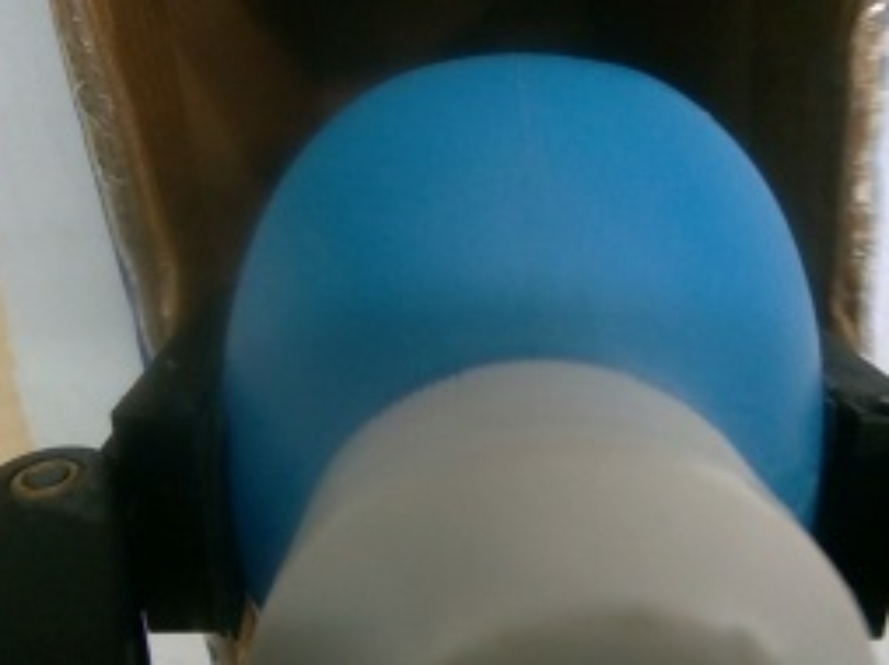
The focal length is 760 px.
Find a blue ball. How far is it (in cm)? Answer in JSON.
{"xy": [523, 211], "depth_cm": 7.4}
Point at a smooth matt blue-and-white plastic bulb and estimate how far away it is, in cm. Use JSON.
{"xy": [523, 390], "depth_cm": 6.3}
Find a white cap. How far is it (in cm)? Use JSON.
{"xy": [554, 572], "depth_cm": 4.9}
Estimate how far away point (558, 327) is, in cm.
7.1
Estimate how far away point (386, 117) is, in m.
0.081
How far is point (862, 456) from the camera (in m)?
0.079
